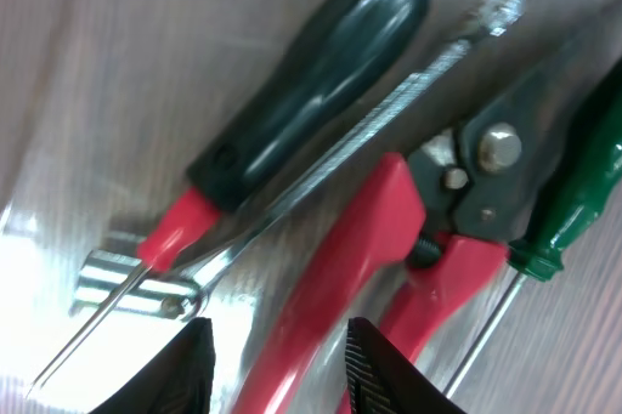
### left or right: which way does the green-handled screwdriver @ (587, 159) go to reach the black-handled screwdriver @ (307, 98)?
left

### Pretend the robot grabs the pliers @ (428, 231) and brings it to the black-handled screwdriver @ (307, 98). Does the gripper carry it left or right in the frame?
left

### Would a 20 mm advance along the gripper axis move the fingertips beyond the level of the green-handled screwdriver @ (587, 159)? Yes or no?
no

